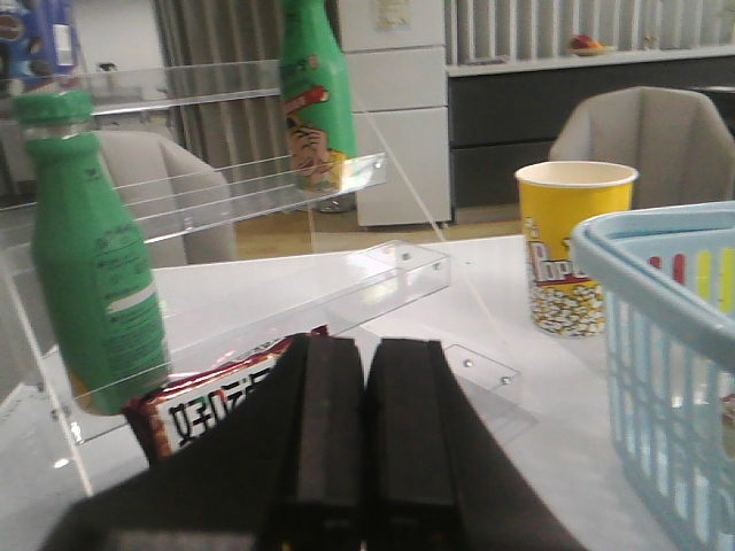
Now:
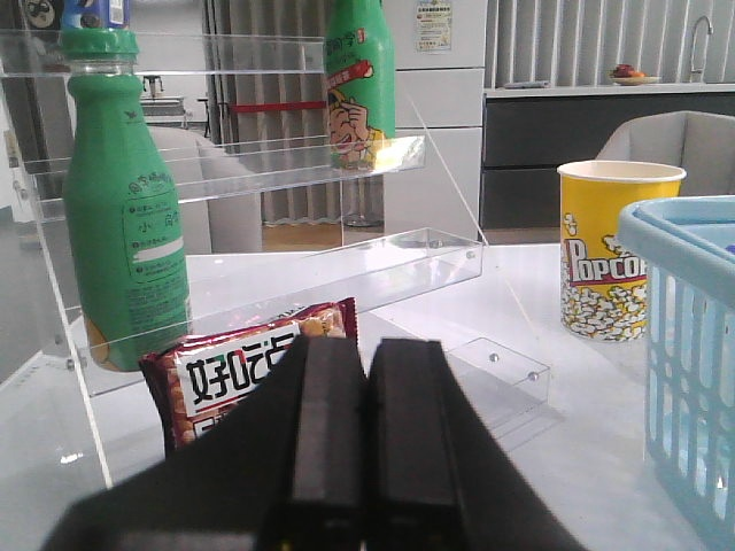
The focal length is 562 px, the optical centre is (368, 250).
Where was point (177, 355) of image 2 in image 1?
[159, 401]
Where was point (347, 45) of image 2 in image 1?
[300, 71]
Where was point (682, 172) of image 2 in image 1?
[634, 173]
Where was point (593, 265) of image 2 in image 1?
[555, 266]
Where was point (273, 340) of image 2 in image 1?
[251, 376]
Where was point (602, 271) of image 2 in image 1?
[564, 271]
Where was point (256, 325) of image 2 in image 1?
[234, 362]
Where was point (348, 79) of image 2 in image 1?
[305, 104]
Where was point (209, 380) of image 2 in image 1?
[192, 422]
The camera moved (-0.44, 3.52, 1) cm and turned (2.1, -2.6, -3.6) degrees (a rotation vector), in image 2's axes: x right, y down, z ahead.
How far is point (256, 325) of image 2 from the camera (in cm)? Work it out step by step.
In image 1: (234, 362)
Lens distortion: small
Corrected for the turn = (234, 362) rotated by (-2.1, 2.6, 3.6) degrees = (252, 374)
Shift in y = 374 − 325 = 49 px
Pixels from centre = 374 − 250 = 124 px
Depth = (focal length × move down − pixels from centre × move ahead) / shift = (562 × 3.52 − 124 × 1) / 49 = (1978.24 − 124) / 49 = 1854.24 / 49 = 37.8 cm
